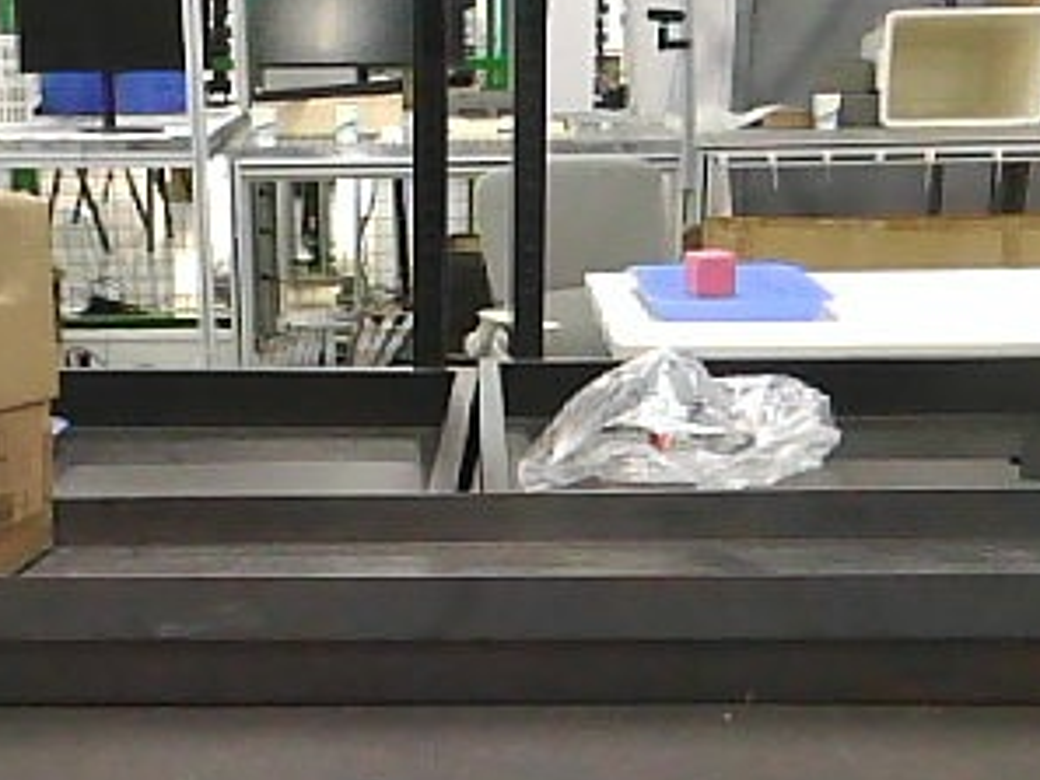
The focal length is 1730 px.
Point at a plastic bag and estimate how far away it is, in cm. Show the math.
Position in the image: (660, 417)
Edge pixels: (555, 419), (831, 419)
Size in the image = 831 − 555 = 276 px
Physical size ≈ 25.7 cm
Depth = focal length × physical size ÷ size in the image = 1730 × 25.7 ÷ 276 = 161.1 cm
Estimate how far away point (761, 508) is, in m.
1.138
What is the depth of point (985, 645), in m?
0.919
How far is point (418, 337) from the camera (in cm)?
204.7
